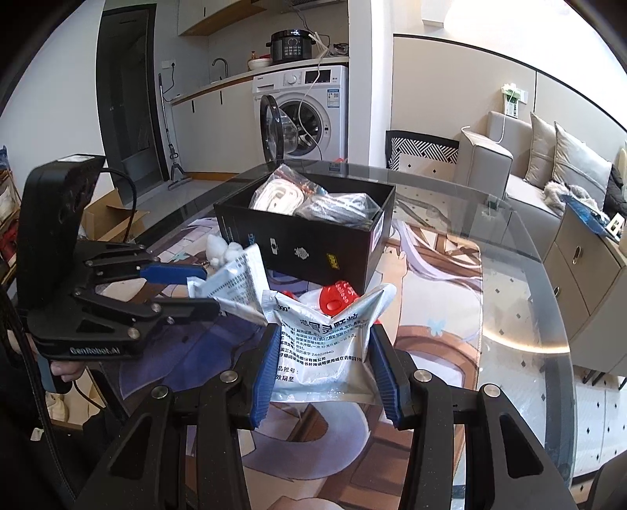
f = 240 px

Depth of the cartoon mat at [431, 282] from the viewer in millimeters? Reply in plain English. It's 243 mm away.
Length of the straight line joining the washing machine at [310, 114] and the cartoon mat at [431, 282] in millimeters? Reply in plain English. It's about 1281 mm.
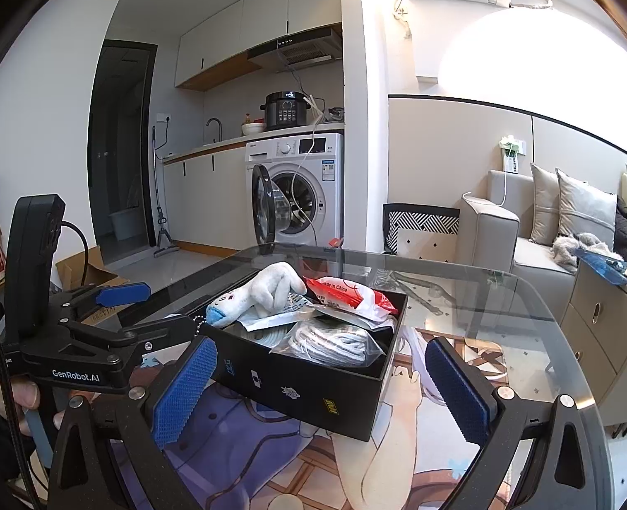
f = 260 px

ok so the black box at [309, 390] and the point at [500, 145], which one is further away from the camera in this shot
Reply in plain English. The point at [500, 145].
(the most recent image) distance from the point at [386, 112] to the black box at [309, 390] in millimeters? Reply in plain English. Just about 1742 mm.
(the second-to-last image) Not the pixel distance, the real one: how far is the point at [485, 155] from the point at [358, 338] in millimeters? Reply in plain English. Around 1004 mm.
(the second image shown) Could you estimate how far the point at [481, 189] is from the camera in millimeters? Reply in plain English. I'd say 1351 mm.
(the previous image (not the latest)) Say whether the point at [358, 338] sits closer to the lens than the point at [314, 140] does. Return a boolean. True
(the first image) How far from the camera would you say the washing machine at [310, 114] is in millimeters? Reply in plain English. Its depth is about 1139 mm.
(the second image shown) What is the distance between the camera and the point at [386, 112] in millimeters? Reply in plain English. Close to 1461 mm.
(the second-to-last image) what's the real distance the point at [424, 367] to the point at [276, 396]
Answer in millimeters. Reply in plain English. I'd say 125 mm.
